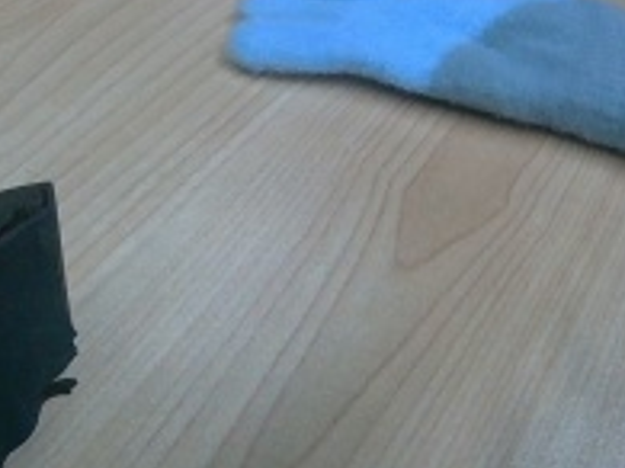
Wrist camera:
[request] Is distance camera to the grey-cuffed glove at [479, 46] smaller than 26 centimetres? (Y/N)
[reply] Y
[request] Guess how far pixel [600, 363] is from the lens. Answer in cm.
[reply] 13.9 centimetres
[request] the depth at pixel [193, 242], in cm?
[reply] 15.5 centimetres
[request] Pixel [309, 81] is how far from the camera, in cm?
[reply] 19.4 centimetres
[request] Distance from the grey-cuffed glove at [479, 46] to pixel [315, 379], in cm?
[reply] 10.5 centimetres
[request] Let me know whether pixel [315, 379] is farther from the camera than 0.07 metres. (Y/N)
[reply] Y
